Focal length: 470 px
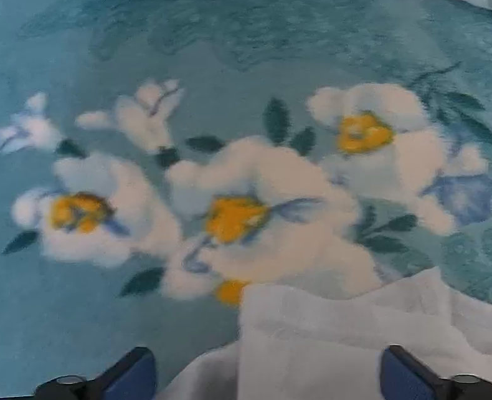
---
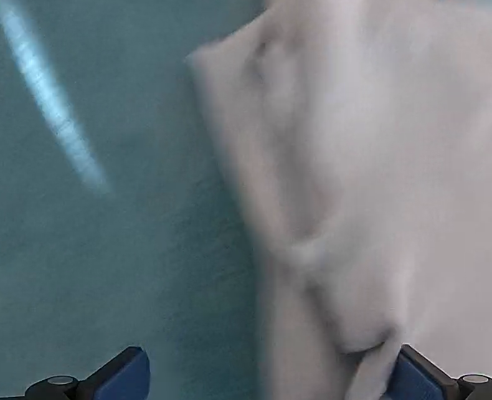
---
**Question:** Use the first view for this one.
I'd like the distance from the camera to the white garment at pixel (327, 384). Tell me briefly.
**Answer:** 14.3 centimeters or so.

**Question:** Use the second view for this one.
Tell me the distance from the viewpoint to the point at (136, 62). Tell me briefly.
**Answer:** 19.7 centimeters or so.

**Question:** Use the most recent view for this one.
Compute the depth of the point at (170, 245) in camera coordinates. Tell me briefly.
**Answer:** About 19.0 centimeters from the camera.

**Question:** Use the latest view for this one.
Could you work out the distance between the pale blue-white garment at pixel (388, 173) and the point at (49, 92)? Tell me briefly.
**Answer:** roughly 14.8 centimeters

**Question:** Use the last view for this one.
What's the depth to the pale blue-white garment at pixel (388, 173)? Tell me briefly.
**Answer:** 18.9 centimeters or so.

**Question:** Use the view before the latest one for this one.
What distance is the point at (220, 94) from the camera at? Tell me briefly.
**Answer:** 21.0 centimeters from the camera.

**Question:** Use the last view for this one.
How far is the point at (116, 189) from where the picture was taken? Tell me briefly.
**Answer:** The point at (116, 189) sits about 18.7 centimeters away.

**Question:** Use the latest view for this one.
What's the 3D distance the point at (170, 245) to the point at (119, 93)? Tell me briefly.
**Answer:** approx 6.9 centimeters

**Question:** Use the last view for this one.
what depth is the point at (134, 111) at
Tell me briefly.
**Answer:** Close to 19.4 centimeters.

